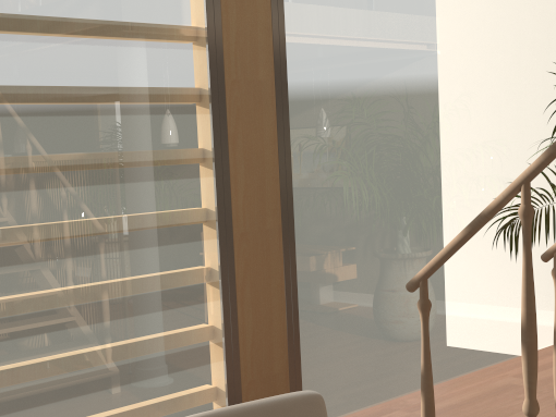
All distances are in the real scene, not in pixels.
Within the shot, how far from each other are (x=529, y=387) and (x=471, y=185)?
11.7ft

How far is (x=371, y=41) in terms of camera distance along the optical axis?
5.84m

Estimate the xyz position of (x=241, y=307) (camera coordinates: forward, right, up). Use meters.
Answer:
(5.10, -0.19, -0.53)

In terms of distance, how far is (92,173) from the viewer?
4447mm

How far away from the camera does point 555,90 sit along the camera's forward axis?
736 centimetres

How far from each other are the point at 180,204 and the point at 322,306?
1208 mm

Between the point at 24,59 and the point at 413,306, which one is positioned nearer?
the point at 24,59

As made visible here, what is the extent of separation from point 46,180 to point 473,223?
198 cm

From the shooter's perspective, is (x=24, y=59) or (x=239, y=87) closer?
(x=24, y=59)

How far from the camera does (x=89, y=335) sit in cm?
444

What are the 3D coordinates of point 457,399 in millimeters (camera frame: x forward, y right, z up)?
(5947, 1111, -1182)

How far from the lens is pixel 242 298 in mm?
5107

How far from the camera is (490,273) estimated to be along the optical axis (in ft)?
22.2

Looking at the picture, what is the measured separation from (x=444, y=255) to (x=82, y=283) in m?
1.83

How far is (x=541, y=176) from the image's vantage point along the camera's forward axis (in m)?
7.23

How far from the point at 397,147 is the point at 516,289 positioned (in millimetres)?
1699

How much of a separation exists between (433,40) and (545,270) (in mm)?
2122

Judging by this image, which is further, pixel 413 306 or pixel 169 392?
pixel 413 306

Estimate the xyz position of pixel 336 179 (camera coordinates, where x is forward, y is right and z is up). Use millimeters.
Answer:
(5635, 339, 170)

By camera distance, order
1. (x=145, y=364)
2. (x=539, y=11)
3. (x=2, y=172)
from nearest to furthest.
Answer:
(x=2, y=172) < (x=145, y=364) < (x=539, y=11)

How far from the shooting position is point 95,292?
4.46 meters

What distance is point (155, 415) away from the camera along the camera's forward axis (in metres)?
4.71

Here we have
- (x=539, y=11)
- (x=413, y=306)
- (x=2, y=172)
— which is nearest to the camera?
(x=2, y=172)
